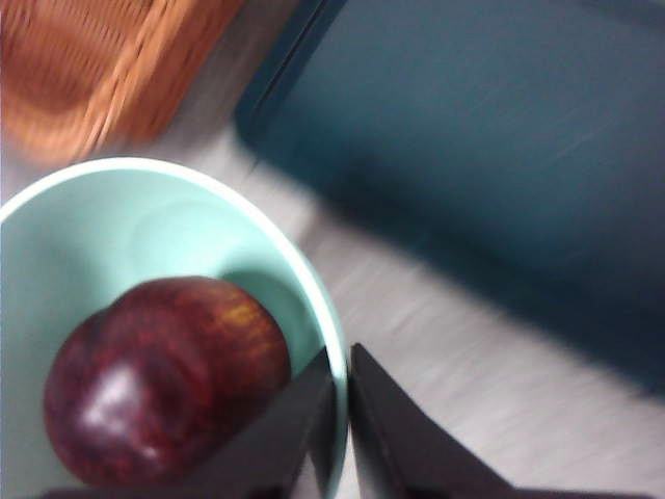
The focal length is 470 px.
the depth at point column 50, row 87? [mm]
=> 290 mm
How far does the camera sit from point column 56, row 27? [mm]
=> 307 mm
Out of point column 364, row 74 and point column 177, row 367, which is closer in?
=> point column 177, row 367
